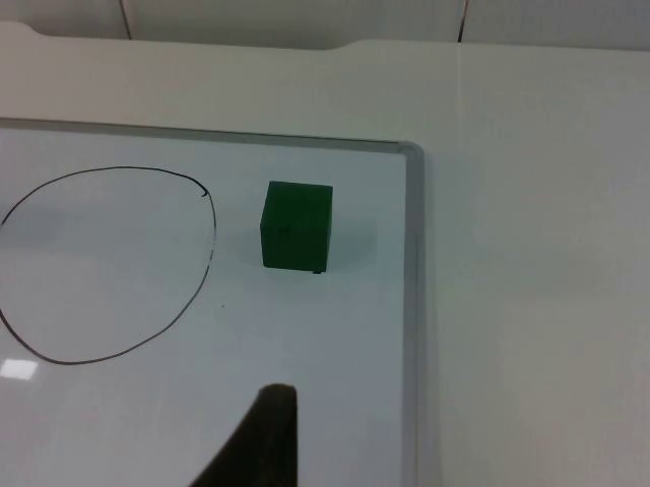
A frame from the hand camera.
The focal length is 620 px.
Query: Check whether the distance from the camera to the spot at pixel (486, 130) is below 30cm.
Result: no
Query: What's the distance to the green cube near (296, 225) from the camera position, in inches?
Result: I'd say 17.6in.
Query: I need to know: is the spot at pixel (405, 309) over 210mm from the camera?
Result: yes
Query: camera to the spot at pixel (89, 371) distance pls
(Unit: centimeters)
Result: Estimated at 42.5cm.
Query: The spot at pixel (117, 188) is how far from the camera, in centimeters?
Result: Roughly 54.9cm from the viewpoint.
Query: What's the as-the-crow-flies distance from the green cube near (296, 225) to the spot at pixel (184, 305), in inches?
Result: Estimated: 4.1in.
